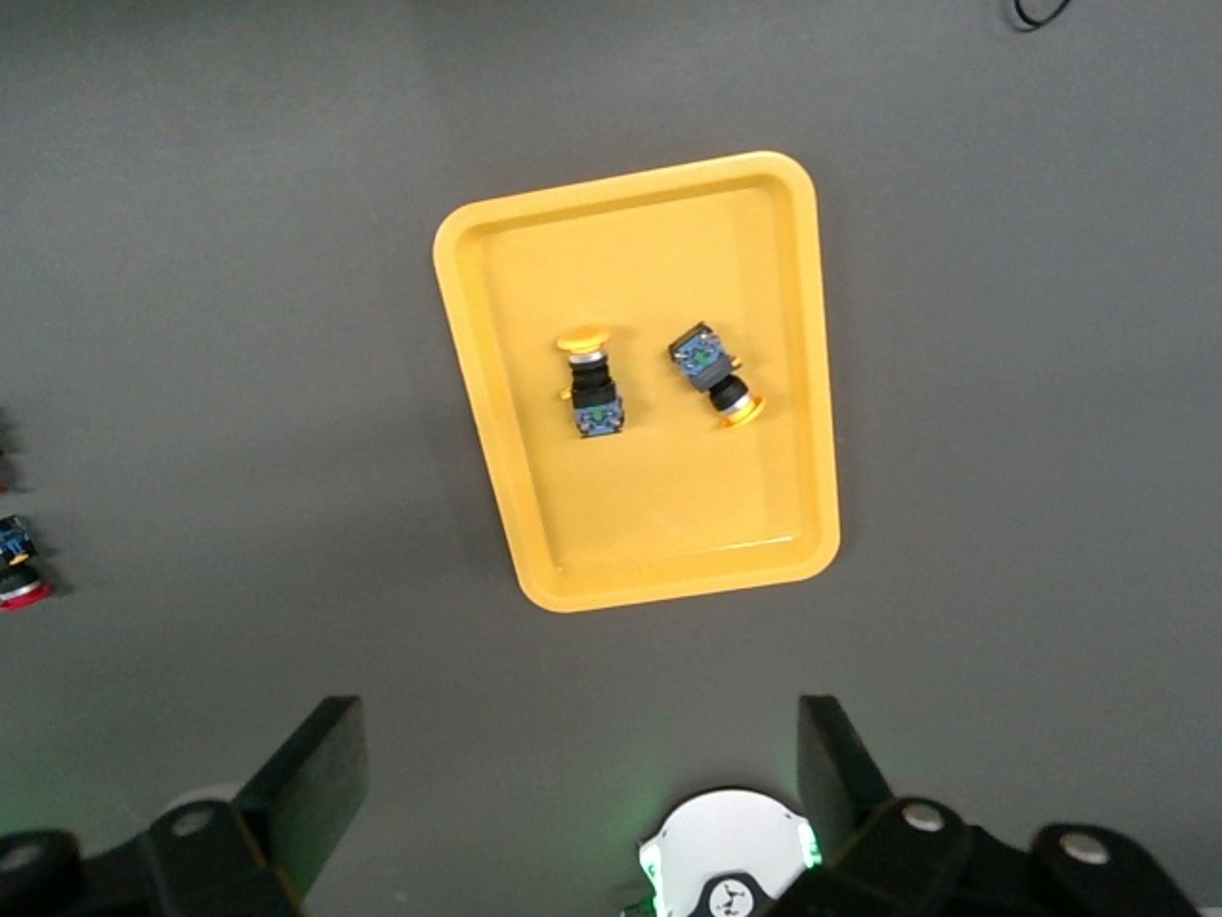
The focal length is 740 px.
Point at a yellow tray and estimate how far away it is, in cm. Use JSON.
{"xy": [667, 537], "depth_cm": 62.9}
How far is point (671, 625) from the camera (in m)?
0.66
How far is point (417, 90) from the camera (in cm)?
50.2
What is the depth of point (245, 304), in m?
0.56
